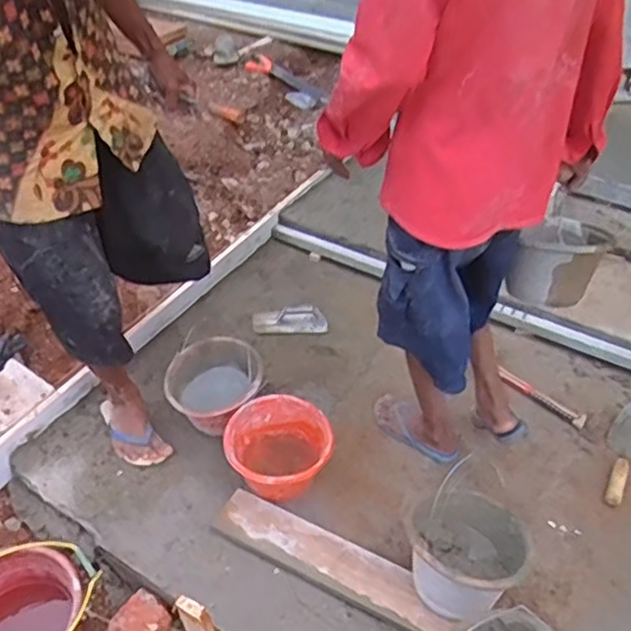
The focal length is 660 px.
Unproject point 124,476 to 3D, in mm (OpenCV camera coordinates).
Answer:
(-470, 396, 1637)

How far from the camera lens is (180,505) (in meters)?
1.58

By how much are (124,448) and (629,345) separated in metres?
1.41

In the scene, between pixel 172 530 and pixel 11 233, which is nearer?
pixel 11 233

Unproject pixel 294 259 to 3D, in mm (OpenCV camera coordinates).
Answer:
(-70, -192, 2277)

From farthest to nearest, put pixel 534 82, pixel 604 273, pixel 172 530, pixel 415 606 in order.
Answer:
pixel 604 273
pixel 172 530
pixel 415 606
pixel 534 82

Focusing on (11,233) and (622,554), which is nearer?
(11,233)

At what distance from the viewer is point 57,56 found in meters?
1.07

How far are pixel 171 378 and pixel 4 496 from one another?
518 mm

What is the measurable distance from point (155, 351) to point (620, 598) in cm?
137.4

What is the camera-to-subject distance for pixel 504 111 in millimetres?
1011

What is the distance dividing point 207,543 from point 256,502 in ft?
0.47

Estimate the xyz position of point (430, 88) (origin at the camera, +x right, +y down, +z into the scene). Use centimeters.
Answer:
(17.3, -34.0, 99.7)

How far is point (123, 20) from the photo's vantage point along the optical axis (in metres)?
1.30

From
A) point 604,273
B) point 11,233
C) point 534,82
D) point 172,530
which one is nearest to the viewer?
point 534,82

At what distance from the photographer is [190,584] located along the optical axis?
1431mm

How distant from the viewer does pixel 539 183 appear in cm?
117.4

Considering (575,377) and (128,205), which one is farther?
(575,377)

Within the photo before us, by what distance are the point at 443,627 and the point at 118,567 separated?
74.5 centimetres

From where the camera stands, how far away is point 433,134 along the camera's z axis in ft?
3.42

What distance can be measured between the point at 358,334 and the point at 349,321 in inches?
2.58

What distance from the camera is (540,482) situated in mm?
1615

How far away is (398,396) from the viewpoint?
1.78m
